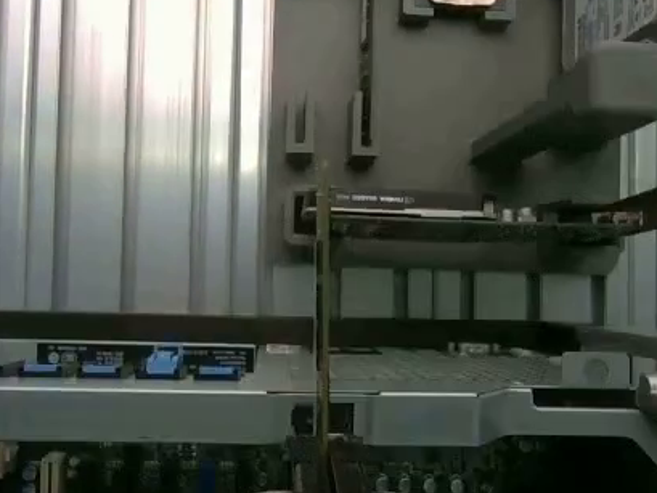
[request] depth from camera for point (x=163, y=47)
Report lengths in millimeters. No need to be exact. Just the number.
[reply] 369
[request] Please give distance of point (x=448, y=220) from point (x=431, y=81). Report lengths in millimeters. No need to be exact. Just the number.
[reply] 116
[request] camera to point (x=641, y=268) distance pls
Report lengths in millimeters. No need to be exact. Just the number.
[reply] 390
[request] Determine the distance from point (x=559, y=419) to point (x=556, y=468). Report lengths in millimeters. No need to be exact. Just the number.
[reply] 155
[request] how far away is point (x=556, y=468) from the camera in this shot
Report lengths in millimeters. No need to be exact. Just the number.
[reply] 356
[request] how far away is point (x=559, y=419) from the camera in this shot
Report lengths in millimeters. No need to be exact. Just the number.
[reply] 222
[request] What's nearer the camera in this picture, point (x=448, y=220) or point (x=457, y=320)?
[reply] point (x=448, y=220)
[request] How far is point (x=431, y=81) from me, looking through this camera in millimeters? No need to be exact. Just the number.
[reply] 376
